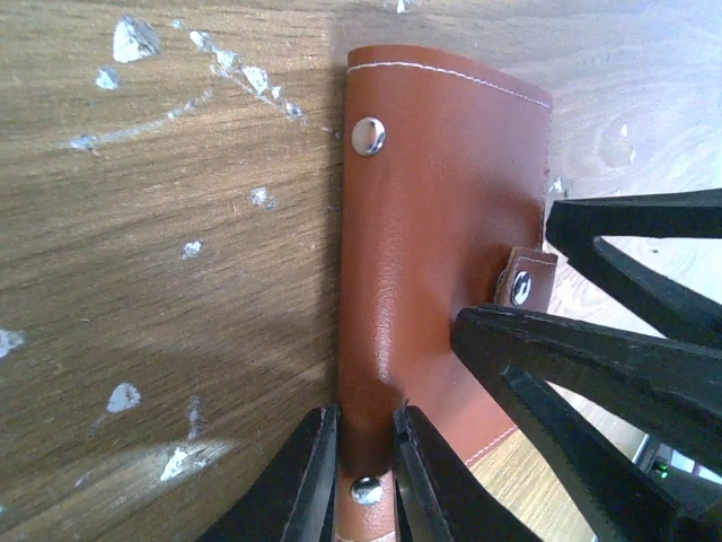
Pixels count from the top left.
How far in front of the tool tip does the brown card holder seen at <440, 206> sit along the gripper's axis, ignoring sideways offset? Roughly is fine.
The brown card holder seen at <440, 206>: 2 cm.
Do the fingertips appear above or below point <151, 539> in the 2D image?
In the 2D image, the fingertips are above point <151, 539>.
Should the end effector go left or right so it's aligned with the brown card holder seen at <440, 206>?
The brown card holder seen at <440, 206>? right.
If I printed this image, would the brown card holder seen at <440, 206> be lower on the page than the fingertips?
No.
